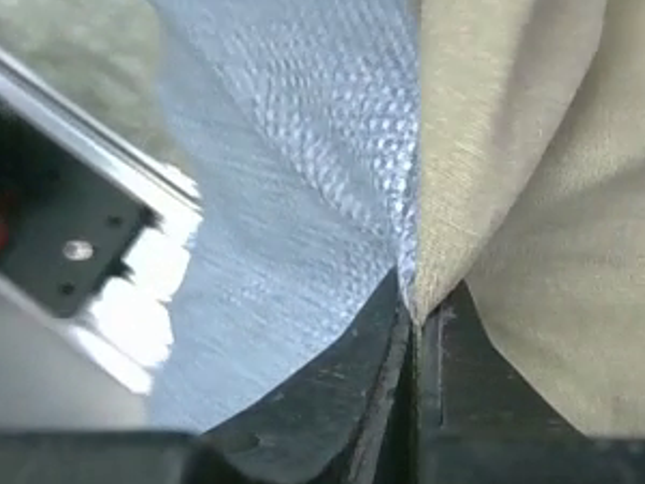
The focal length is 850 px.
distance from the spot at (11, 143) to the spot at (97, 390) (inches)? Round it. 5 inches.
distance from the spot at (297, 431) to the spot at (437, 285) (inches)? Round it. 2 inches.
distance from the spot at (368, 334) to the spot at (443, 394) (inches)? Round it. 1 inch.
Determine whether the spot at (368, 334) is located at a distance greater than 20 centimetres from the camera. No.
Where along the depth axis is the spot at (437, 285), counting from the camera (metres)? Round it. 0.13 metres.
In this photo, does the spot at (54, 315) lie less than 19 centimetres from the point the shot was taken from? No.
